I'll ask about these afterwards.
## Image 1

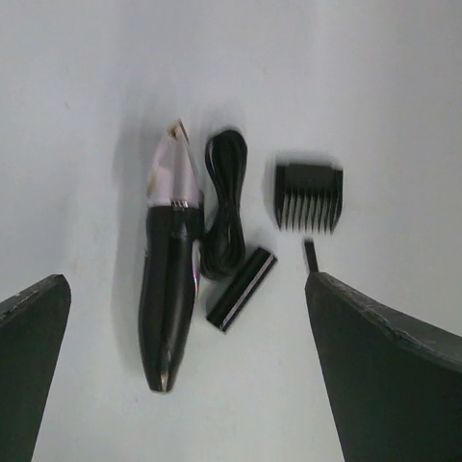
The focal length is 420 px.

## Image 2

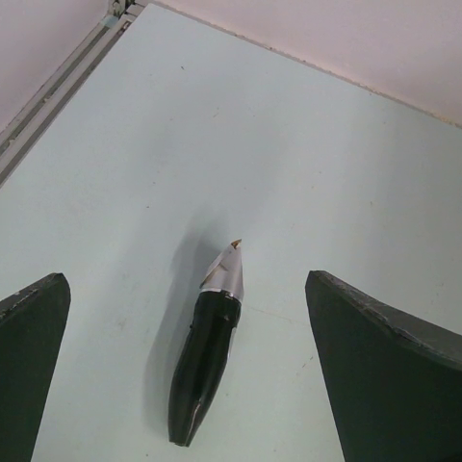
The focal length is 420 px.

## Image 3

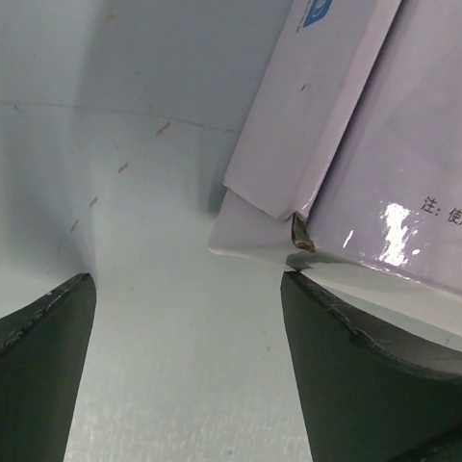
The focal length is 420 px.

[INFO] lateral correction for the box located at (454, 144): right
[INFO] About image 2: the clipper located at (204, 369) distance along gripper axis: 5 centimeters
